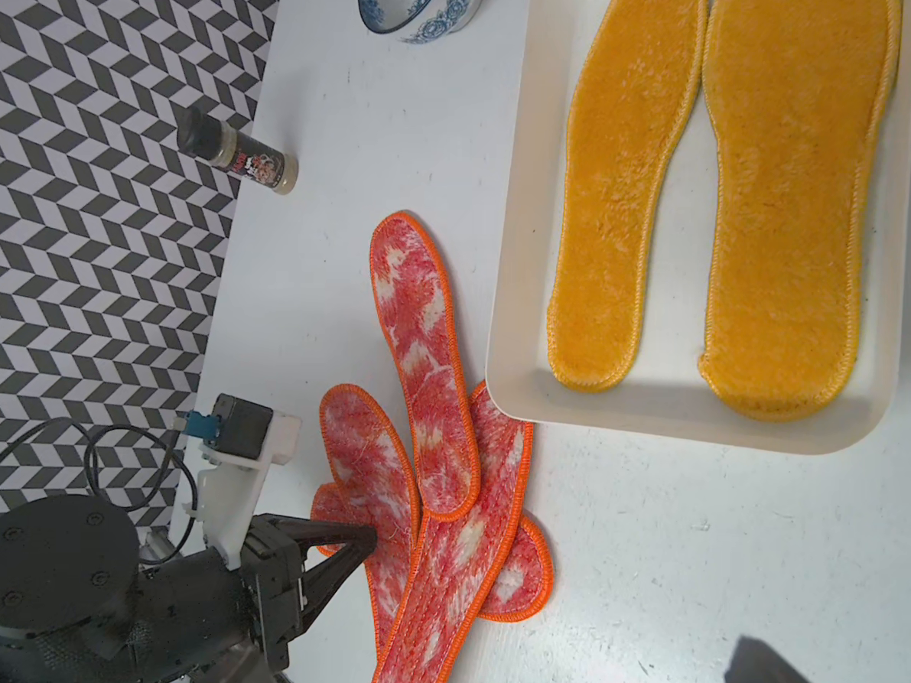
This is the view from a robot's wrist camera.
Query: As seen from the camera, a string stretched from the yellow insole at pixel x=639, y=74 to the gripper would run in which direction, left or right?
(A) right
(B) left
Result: B
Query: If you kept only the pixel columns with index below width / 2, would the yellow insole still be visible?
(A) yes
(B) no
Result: B
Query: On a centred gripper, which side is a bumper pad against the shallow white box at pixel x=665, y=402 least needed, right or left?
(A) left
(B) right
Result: A
